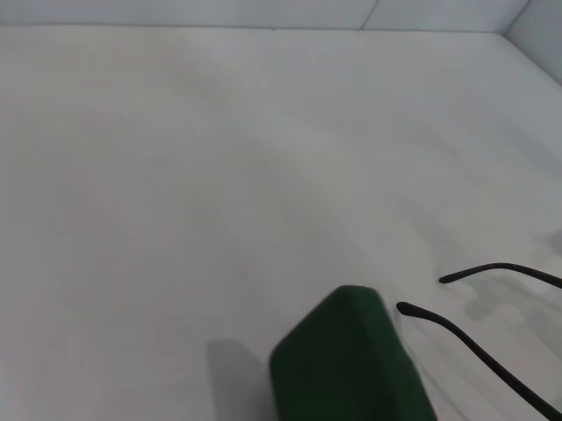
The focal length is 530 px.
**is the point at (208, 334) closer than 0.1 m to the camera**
no

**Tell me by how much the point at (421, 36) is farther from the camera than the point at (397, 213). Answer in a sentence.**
The gap is 0.282 m.

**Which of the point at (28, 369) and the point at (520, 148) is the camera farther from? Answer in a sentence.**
The more distant is the point at (520, 148).

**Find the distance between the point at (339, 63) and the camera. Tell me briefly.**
About 0.533 m.

